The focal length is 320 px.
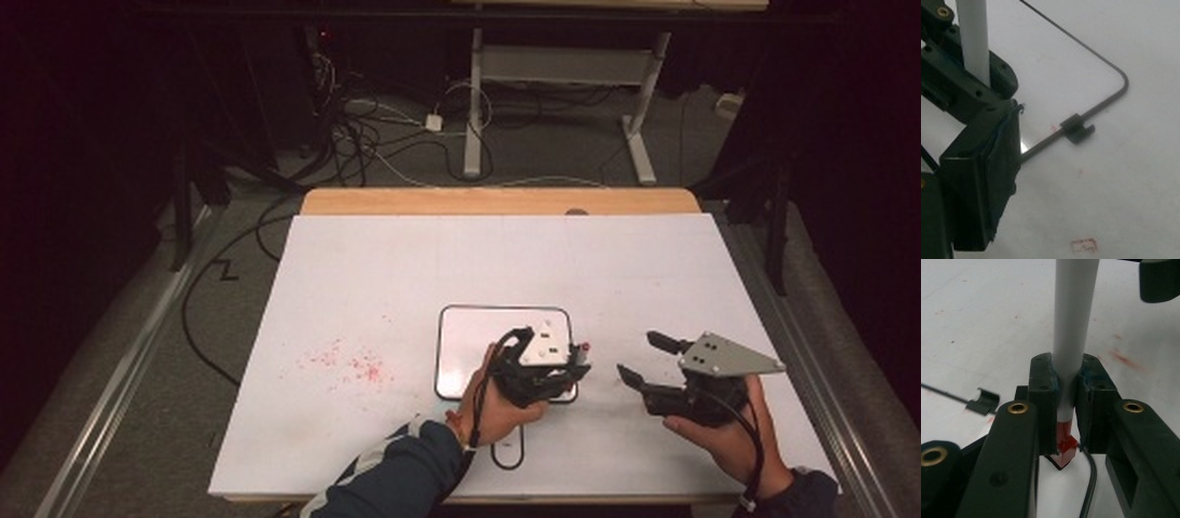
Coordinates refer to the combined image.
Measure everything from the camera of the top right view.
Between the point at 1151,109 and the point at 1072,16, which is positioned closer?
the point at 1151,109

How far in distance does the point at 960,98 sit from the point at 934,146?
7.4 cm

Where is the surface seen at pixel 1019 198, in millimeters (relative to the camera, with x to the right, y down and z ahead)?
(-17, 39, 188)

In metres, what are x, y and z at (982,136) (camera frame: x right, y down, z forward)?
(-0.016, 0.002, 0.080)

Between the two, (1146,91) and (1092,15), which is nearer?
(1146,91)

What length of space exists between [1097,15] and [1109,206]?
210 mm

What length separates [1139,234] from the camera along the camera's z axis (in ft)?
0.590

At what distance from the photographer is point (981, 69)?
0.139m

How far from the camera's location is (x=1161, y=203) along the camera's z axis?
0.635ft

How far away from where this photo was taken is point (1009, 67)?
151 mm

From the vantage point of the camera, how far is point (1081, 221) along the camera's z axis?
0.599ft

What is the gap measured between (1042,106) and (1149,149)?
0.266 feet

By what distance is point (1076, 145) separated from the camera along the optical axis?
216 millimetres

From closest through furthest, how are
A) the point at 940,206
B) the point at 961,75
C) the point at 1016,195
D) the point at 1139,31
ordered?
the point at 940,206, the point at 961,75, the point at 1016,195, the point at 1139,31

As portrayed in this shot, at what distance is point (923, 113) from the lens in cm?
21.8

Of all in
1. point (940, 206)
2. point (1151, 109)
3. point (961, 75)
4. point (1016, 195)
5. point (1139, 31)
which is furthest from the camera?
point (1139, 31)

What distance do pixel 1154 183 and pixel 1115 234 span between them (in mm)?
44

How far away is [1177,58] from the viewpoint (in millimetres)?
290

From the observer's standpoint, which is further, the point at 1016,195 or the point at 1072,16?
the point at 1072,16

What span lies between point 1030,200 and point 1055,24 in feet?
0.589

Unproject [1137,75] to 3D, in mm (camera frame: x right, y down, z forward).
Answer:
(75, -47, 269)

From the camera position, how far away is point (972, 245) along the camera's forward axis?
0.253 feet

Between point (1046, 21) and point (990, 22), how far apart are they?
5.2cm
